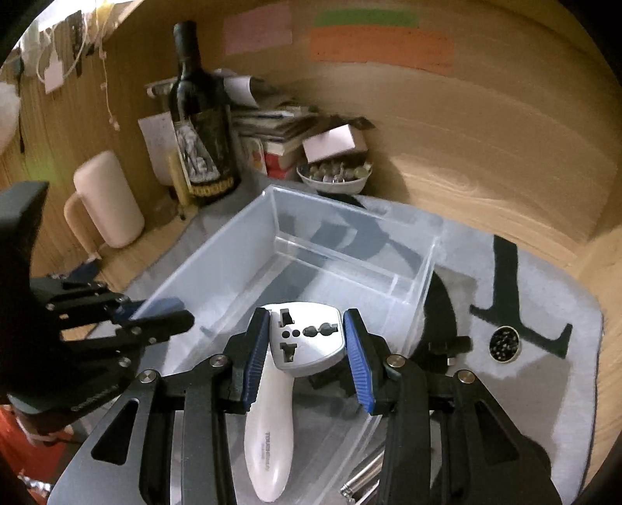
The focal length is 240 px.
[INFO] the surface at (327,455) distance from the surface at (506,255): 30.9 cm.
[INFO] which farther the surface at (199,361) or the surface at (155,384): The surface at (199,361).
[INFO] estimated depth of the surface at (423,158): 30.3 cm.
[INFO] nearest to cam (the surface at (506,255)|the surface at (327,455)): The surface at (327,455).
[INFO] the surface at (457,245) depth estimate: 25.7 cm.
[INFO] distance camera to the surface at (131,279): 26.4 cm.
[INFO] the surface at (457,245) ↔ the surface at (131,279) distance: 43.0 cm.
